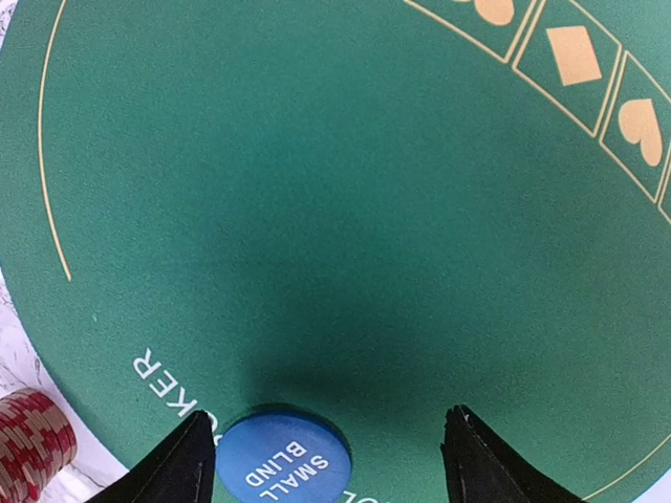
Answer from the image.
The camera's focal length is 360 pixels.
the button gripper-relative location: Left by 0.019 meters, down by 0.024 meters, forward by 0.006 meters.
